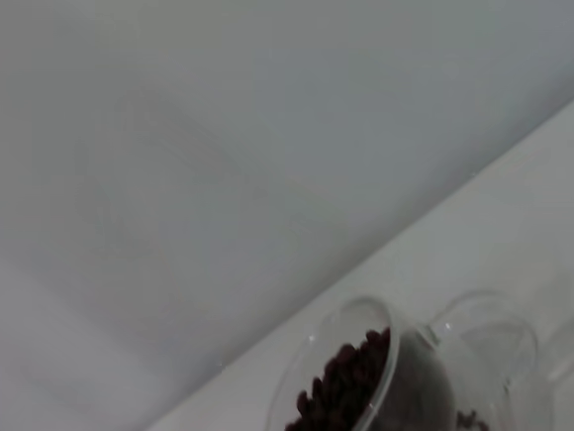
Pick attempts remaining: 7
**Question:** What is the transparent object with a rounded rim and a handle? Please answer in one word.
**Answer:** Cup

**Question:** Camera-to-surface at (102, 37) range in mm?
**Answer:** 411

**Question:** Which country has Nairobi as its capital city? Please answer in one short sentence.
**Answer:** Nairobi is the capital city of Kenya.

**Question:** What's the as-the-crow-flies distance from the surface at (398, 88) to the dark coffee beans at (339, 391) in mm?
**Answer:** 237

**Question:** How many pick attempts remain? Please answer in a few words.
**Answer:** 7 pick attempts

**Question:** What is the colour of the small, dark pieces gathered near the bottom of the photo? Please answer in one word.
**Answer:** Brown

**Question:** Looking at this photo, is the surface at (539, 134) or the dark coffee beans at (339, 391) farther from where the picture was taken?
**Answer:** surface at (539, 134)

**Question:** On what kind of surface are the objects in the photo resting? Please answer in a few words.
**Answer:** A plain white surface

